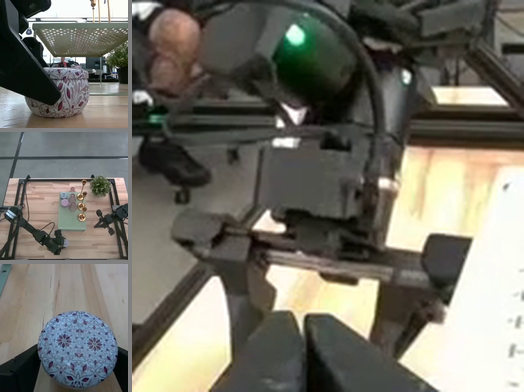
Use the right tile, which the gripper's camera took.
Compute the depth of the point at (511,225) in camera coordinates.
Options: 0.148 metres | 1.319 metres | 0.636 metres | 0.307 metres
0.307 metres
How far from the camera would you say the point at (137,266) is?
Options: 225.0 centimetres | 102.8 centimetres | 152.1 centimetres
225.0 centimetres
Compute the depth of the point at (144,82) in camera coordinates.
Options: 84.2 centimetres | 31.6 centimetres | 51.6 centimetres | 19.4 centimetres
84.2 centimetres
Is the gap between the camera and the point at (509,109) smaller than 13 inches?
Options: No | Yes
No
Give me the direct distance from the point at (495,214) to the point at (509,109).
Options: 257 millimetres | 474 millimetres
474 millimetres
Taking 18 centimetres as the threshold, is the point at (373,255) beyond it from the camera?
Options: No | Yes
Yes
